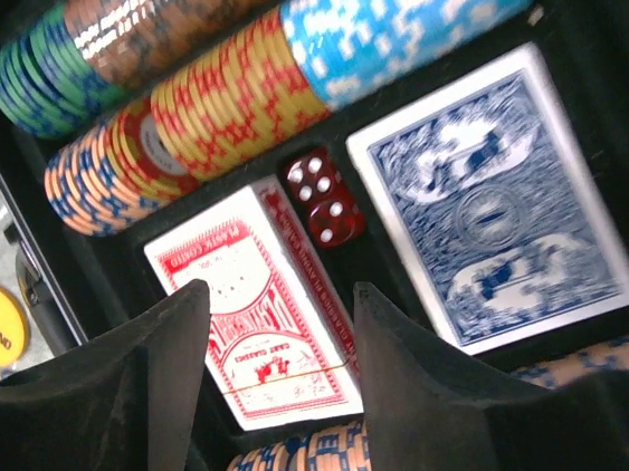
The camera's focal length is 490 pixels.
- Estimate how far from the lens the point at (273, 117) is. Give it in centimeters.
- 16.0 centimeters
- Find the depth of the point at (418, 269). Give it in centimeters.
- 17.5 centimeters
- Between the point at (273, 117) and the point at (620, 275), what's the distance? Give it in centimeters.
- 12.4 centimeters
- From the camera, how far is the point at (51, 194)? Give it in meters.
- 0.183 meters
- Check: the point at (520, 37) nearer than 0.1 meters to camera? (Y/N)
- N
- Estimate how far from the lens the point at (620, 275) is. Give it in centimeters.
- 15.9 centimeters
